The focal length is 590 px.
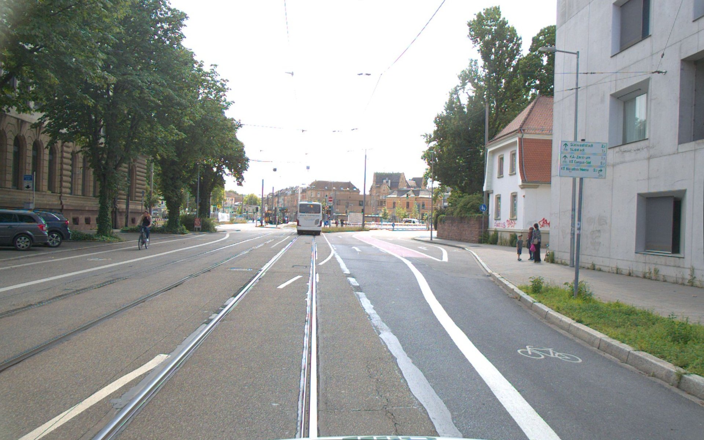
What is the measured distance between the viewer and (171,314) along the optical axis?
9269 millimetres

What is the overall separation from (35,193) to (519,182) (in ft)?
100

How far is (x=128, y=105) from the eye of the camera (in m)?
27.6

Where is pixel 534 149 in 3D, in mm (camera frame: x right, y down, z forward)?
(12700, -4623, 42644)

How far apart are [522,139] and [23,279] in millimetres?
35771

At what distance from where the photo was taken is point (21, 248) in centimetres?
2288

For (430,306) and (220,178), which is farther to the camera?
(220,178)

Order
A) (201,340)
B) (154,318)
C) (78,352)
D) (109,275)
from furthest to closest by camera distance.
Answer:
1. (109,275)
2. (154,318)
3. (201,340)
4. (78,352)

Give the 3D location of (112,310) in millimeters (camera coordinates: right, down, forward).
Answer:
(-3936, 1427, 9489)

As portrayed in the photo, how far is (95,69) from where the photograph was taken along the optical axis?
19.4 m

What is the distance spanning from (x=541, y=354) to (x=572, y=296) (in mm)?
6036

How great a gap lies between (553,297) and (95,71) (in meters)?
15.7

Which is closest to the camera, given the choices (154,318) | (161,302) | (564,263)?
(154,318)

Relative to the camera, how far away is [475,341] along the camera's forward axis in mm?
8132

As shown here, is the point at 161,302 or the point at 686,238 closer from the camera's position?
the point at 161,302

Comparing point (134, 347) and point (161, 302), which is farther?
point (161, 302)

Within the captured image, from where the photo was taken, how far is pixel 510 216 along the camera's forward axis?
148 ft

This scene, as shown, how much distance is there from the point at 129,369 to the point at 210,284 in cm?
736

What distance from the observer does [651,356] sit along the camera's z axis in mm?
7326

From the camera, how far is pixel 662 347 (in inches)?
300

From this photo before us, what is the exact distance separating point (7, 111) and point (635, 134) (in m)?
21.2

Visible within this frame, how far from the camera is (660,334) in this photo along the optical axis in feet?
28.1

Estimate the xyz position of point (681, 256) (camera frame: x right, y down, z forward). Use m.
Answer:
(9.65, 1.13, 17.65)
